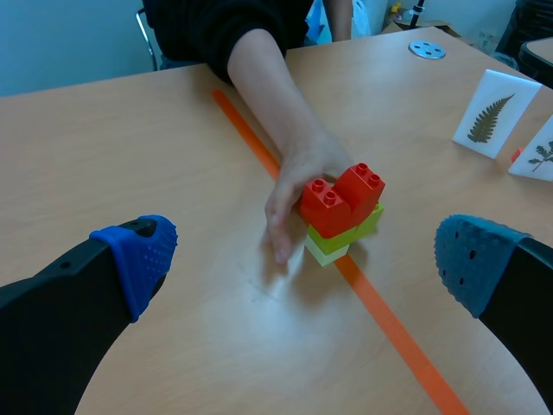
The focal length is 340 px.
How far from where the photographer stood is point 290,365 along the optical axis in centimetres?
27.8

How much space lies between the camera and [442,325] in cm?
31.1

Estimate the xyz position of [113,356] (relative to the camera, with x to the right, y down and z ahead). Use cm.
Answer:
(-13.4, 11.5, 27.2)

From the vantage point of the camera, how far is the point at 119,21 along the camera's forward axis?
0.881m

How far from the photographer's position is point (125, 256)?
0.294 feet

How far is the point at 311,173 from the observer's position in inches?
13.28

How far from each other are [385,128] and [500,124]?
149mm

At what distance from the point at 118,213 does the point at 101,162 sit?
93 mm

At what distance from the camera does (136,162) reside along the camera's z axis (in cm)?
42.0

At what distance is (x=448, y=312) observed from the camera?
0.320 meters

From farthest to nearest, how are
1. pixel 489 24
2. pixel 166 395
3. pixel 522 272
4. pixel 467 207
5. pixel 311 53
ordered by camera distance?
1. pixel 489 24
2. pixel 311 53
3. pixel 467 207
4. pixel 166 395
5. pixel 522 272

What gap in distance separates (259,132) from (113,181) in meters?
0.200

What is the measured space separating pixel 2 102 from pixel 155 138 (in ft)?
0.779

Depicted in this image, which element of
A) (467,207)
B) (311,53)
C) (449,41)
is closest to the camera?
(467,207)

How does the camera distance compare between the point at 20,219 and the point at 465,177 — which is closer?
the point at 20,219

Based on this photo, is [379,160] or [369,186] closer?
[369,186]

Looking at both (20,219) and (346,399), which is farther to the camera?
(20,219)

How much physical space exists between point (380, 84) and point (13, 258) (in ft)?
1.911

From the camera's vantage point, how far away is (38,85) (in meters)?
0.846

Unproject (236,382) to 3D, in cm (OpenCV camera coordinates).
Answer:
(-3.4, 13.3, 26.6)

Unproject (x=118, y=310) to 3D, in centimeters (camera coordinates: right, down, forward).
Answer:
(-4.3, 2.6, 9.0)

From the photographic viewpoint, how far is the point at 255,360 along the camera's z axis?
0.915ft

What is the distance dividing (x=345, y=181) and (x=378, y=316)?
0.130 meters
